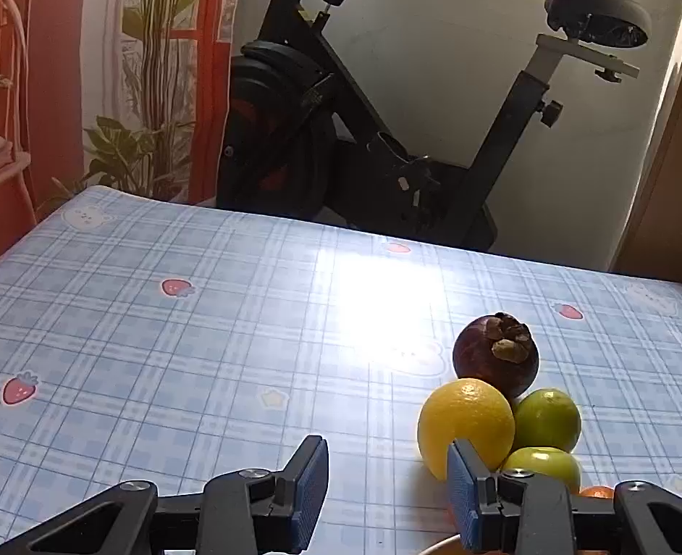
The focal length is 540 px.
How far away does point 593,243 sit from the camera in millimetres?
1342

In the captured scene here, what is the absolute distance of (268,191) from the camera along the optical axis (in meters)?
1.323

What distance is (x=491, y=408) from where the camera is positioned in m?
0.282

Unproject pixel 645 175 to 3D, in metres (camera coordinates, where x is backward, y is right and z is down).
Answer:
(-0.669, 0.425, -0.152)

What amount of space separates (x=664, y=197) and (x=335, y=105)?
2.461 ft

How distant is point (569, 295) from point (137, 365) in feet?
1.328

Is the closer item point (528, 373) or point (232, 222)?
point (528, 373)

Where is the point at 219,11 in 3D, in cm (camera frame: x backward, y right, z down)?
(-102.8, -26.3, -56.2)

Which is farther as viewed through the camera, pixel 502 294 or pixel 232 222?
pixel 232 222

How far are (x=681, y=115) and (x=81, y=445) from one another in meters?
0.729

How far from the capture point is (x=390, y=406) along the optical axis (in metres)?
0.348

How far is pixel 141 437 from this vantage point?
29.8cm

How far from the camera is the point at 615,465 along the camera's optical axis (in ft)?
1.040

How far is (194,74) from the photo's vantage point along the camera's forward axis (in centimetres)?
104.9

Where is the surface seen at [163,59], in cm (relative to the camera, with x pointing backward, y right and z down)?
(-96.1, -35.0, -42.8)

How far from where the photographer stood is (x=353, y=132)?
1.180m

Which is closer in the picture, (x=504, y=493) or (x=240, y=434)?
(x=504, y=493)

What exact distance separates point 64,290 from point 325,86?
2.852ft

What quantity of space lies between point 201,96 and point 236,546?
114.2 cm

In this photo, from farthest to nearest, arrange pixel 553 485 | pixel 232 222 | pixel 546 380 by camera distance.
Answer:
1. pixel 232 222
2. pixel 546 380
3. pixel 553 485

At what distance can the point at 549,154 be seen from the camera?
130.1 centimetres

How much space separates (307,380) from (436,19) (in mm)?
1202

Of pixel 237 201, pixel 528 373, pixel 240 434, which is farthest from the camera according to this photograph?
pixel 237 201
